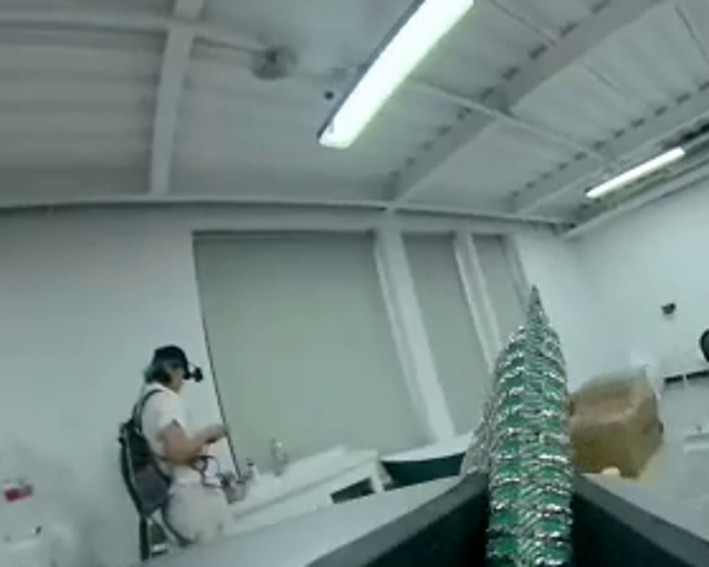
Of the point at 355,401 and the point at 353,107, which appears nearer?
the point at 353,107

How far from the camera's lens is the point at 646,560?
0.047m

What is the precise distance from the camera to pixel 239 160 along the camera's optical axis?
3020mm

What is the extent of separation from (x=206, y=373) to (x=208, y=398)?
0.537 feet

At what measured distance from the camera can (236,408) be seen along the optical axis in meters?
2.715

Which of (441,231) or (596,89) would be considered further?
(441,231)

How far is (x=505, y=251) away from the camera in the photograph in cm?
410.0

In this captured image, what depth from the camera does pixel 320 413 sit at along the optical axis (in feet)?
9.685

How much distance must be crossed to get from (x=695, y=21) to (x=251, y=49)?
9.228ft

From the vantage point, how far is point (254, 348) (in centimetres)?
287.2

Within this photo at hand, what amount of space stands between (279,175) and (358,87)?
4.396ft

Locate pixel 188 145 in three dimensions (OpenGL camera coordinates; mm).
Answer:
(-1212, 943, -2784)

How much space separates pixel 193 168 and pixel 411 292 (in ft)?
6.609

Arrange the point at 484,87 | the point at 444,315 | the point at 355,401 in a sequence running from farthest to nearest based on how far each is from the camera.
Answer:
1. the point at 444,315
2. the point at 355,401
3. the point at 484,87

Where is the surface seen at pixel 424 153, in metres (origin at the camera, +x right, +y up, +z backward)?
(0.559, 1.154, -3.283)

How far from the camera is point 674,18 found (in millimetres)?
1565

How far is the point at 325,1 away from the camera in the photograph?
179.2cm

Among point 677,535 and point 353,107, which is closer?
point 677,535

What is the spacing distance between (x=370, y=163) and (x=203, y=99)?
4.888ft

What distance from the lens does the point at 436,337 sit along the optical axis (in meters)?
3.538

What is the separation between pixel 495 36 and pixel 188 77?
1859mm

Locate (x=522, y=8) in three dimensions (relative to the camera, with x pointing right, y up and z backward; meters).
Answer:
(0.828, 1.621, -1.787)

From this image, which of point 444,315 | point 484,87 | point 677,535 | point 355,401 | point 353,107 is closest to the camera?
point 677,535
